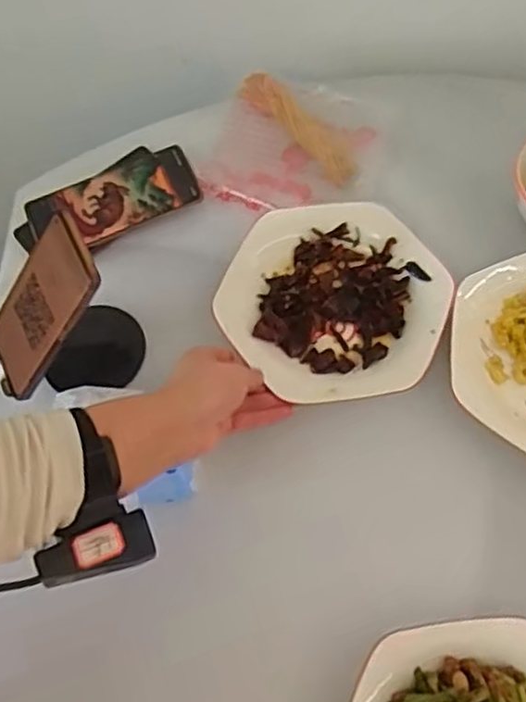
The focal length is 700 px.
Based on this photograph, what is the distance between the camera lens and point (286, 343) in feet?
2.043

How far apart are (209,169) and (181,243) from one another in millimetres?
83

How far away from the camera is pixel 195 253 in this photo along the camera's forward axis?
26.42 inches

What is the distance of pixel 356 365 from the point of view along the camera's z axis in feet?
2.014

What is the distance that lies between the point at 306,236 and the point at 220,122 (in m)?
0.162

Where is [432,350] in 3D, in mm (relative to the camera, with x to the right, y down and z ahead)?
(151, -3, 604)

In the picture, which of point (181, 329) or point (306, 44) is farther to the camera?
point (306, 44)

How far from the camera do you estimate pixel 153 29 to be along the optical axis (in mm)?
696

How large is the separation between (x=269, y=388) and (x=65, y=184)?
301 mm

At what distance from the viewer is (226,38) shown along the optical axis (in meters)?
0.739

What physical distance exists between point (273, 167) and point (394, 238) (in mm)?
150

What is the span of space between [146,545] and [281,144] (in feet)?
1.396

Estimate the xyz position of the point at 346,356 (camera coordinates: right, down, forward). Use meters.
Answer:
(0.077, 0.002, 0.618)

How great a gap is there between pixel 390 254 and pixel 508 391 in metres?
0.166

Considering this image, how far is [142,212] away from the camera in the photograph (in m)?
0.668

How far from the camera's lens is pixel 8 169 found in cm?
95.9

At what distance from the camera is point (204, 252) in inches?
26.33

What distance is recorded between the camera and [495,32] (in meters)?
0.800

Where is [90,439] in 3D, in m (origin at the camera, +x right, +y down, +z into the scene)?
(-0.105, 0.053, 0.452)
